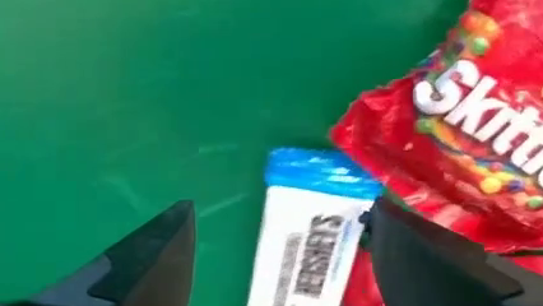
(1) How far is the slim white-and-blue bar at (302, 260) displaced sideways from the gripper fingers?
Solution: right by 6 mm
(2) Project the fingertip-to-slim white-and-blue bar at (302, 260) vector onto the approach axis: how long is it?
Solution: about 8 mm
(3) The red packet at (506, 145) — how much sideways and how much up or down to line up?
Solution: right by 51 mm / up by 21 mm
